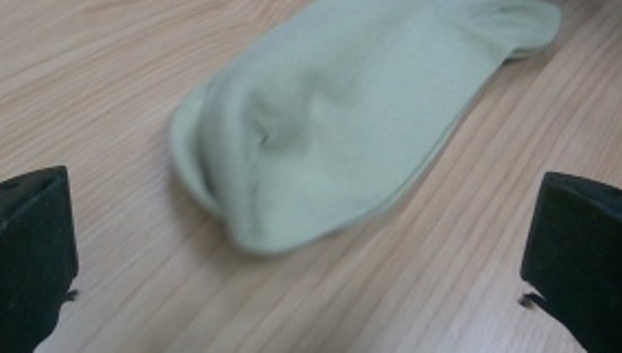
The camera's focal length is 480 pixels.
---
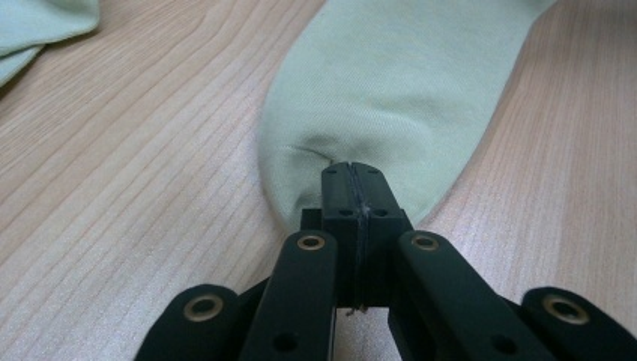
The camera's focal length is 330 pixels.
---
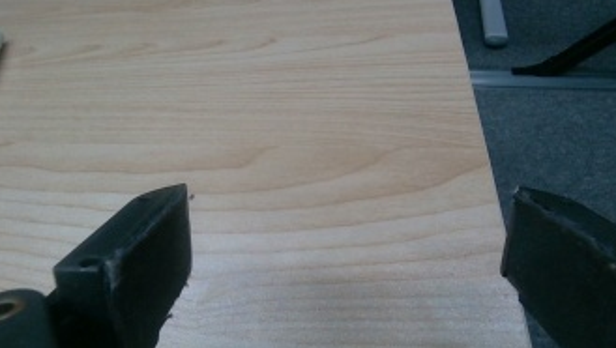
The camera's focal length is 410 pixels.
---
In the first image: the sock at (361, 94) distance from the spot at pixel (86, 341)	12.5 centimetres
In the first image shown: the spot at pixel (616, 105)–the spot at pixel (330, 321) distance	16.4 centimetres
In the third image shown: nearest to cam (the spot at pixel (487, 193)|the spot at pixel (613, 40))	the spot at pixel (487, 193)
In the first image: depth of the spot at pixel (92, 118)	15.4 centimetres
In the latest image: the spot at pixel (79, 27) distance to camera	29.8 centimetres
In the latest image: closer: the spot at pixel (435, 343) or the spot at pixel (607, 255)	the spot at pixel (607, 255)
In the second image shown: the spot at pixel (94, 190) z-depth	11.0 centimetres
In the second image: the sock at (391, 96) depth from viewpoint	12.4 centimetres
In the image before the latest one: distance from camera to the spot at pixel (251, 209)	11.1 centimetres
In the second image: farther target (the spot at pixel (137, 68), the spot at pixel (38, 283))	the spot at pixel (137, 68)
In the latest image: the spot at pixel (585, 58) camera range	109.6 centimetres
